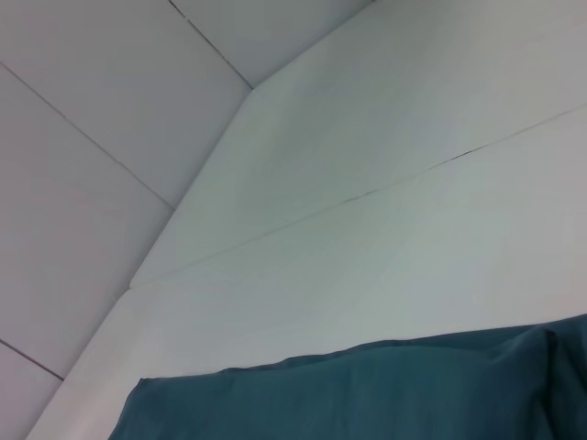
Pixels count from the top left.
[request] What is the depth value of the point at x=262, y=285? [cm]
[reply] 61.0 cm
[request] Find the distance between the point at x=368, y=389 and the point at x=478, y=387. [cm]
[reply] 8.9 cm
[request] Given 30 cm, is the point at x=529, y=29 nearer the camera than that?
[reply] No
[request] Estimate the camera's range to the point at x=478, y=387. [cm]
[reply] 31.3 cm
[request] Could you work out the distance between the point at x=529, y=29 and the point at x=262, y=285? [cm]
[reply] 38.1 cm
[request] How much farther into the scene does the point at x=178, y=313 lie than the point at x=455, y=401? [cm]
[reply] 41.9 cm
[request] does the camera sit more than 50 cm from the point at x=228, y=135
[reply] Yes
